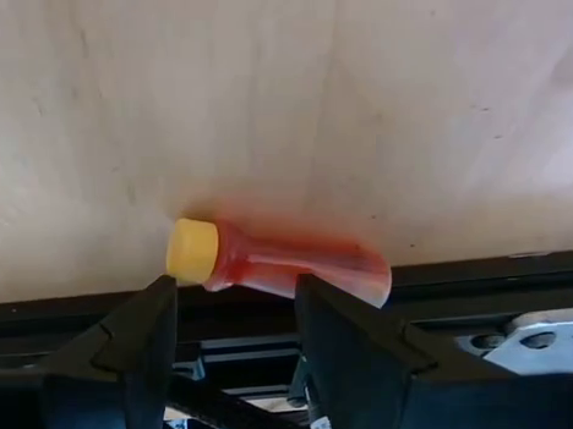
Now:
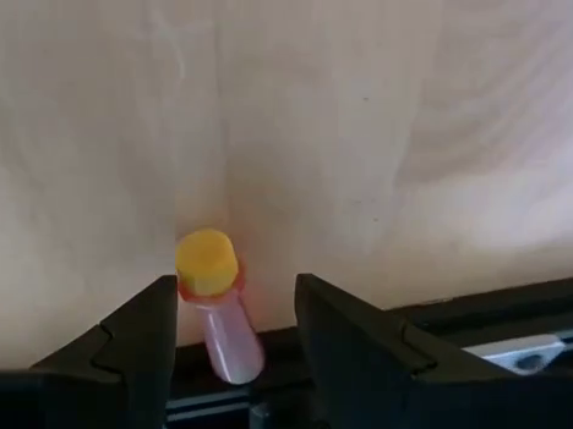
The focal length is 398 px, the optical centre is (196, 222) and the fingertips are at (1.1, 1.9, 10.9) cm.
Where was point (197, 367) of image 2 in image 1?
[250, 306]
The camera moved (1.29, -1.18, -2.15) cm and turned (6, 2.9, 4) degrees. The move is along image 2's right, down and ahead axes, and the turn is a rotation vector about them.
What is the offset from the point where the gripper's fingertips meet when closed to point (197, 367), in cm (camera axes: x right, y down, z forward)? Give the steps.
Same point in image 1: (250, 306)
Lens distortion: small
Without the rotation = (250, 306) rotated by (-6, -2.9, -4) degrees = (238, 347)
Parallax in x = 238 − 197 = 41 px
Pixels from centre = 238 − 196 = 42 px
Depth = (focal length × move right − pixels from centre × move ahead) ÷ parallax = (398 × 1.29 − 42 × (-2.15)) ÷ 41 = (513.42 − (-90.3)) ÷ 41 = 603.72 ÷ 41 = 14.7 cm
Right of the camera = (x − centre x) × depth ÷ focal length = (197 − 196) × 14.7 ÷ 398 = 0.0 cm
Down from the camera = (y − centre y) × depth ÷ focal length = (367 − 222) × 14.7 ÷ 398 = 5.4 cm
Offset = (right, down, depth) − fingertips = (0.0, 5.4, 14.7) − (1.1, 1.9, 10.9) = (-1.1, 3.5, 3.8) cm
If I closed now, would that point be between the fingertips? no
